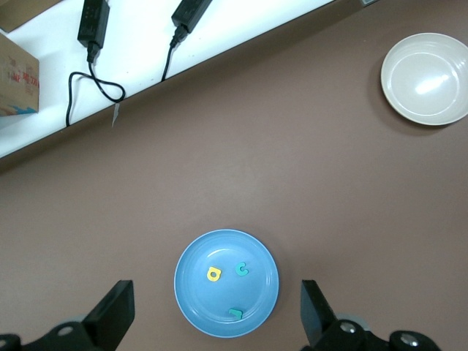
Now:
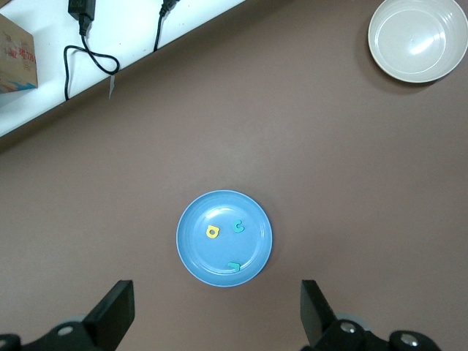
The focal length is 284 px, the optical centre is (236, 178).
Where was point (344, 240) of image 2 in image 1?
[355, 288]
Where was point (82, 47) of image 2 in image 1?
[89, 73]
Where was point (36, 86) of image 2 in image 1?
[36, 111]
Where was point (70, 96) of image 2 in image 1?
[71, 122]
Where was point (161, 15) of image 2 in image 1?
[172, 46]
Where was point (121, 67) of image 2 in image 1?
[127, 95]
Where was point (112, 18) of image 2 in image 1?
[121, 47]
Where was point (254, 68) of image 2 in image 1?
[264, 103]
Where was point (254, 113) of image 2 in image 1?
[262, 149]
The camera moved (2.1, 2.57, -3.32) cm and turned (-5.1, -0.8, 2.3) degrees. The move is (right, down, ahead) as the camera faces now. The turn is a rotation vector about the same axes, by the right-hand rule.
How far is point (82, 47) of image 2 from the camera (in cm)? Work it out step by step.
Same point in image 1: (89, 73)
Lens distortion: small
Without the rotation = (89, 73) rotated by (5.1, 0.8, -2.3) degrees = (84, 50)
Shift in y = 50 - 47 = 3 px, too small to triangulate
Estimated depth: about 64.2 cm
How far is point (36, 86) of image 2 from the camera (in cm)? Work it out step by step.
Same point in image 1: (36, 111)
Lens distortion: small
Without the rotation = (36, 111) rotated by (5.1, 0.8, -2.3) degrees = (34, 93)
Shift in y = 93 - 86 = 7 px, too small to triangulate
Estimated depth: about 64.3 cm
